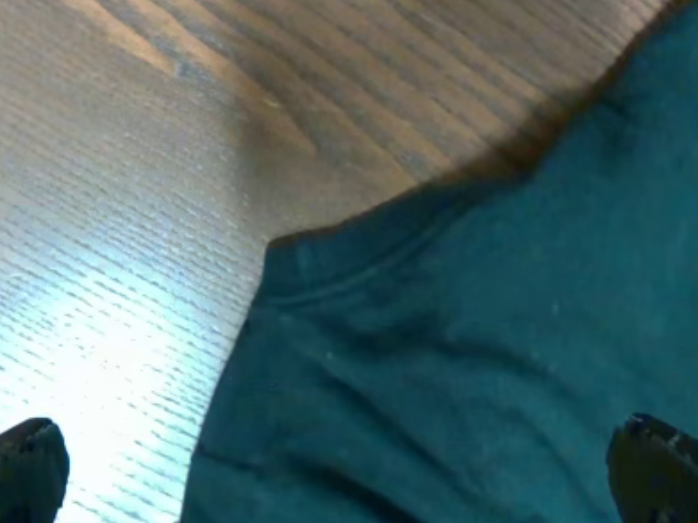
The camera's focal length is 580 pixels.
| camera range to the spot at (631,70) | 24.0 cm |
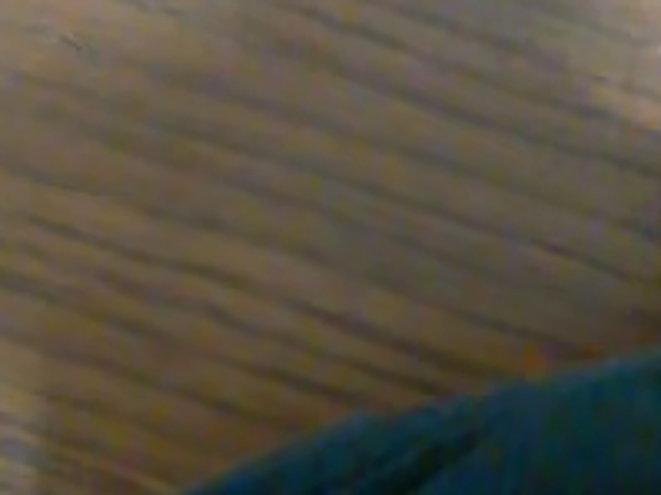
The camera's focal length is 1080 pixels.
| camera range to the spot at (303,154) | 14.7 cm |
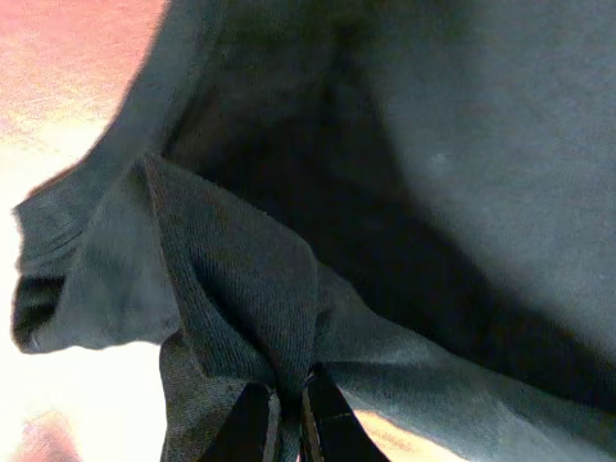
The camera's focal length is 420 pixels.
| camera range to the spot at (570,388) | 21.9 cm |
